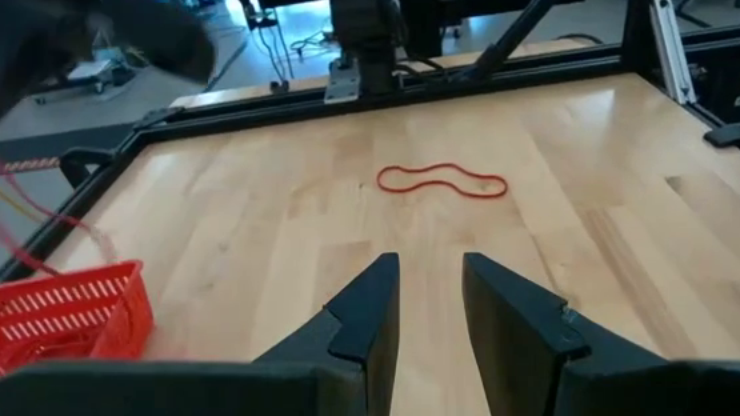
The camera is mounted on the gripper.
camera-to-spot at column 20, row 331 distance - 36.4 cm
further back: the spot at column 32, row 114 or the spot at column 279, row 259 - the spot at column 32, row 114
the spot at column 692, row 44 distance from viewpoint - 57.2 cm
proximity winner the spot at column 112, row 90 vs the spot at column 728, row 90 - the spot at column 728, row 90
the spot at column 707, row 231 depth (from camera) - 33.2 cm
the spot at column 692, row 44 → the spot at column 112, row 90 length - 433.8 cm
